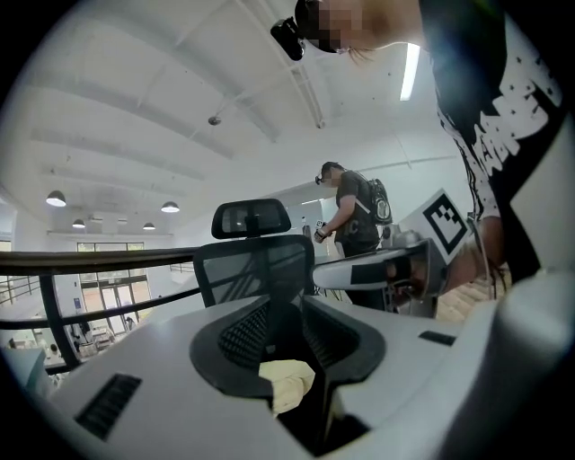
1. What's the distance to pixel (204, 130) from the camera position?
Depth: 2.51 m.
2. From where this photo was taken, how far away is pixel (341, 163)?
Roughly 2.53 m from the viewpoint.
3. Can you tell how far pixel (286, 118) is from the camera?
Approximately 2.58 m.
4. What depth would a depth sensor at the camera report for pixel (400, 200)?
I'd estimate 2.06 m.
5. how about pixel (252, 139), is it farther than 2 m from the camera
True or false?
true
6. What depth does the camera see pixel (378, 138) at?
I'd estimate 2.15 m.
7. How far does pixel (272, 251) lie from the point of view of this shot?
Looks like 0.60 m.
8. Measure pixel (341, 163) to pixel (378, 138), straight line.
Approximately 0.97 m.
